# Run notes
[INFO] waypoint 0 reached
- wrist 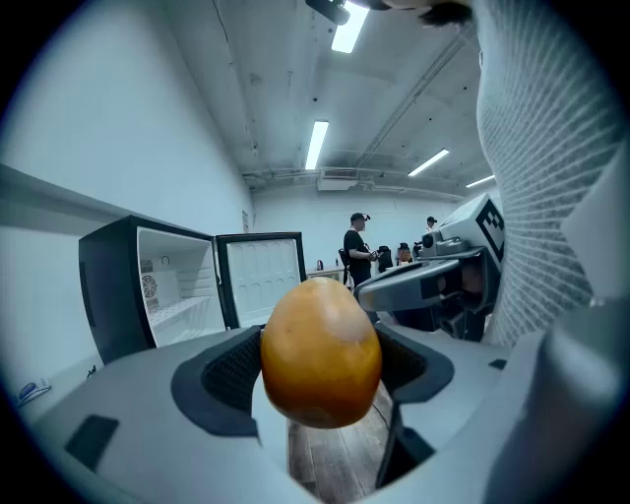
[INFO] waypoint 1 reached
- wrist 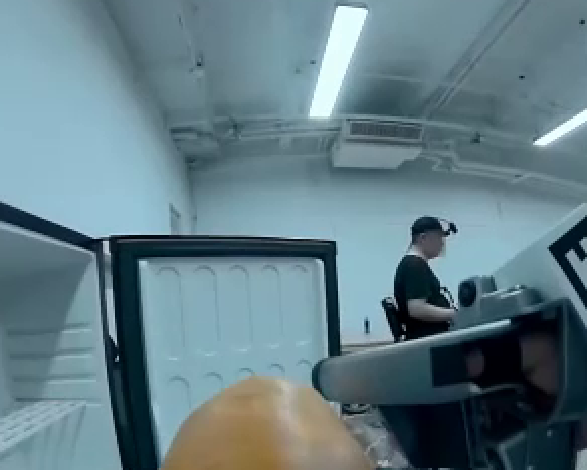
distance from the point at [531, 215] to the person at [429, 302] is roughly 4.08 m
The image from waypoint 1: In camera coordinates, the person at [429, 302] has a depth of 1.75 m.
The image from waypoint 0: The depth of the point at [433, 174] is 3.96 m.
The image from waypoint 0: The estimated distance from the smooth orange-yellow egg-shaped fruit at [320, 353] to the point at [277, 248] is 0.68 m.
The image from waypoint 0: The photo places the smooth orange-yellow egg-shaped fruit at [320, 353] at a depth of 0.07 m.
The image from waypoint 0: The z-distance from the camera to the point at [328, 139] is 2.64 m.
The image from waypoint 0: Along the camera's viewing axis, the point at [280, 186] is 4.13 m out.
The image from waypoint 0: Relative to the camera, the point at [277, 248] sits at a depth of 0.72 m.
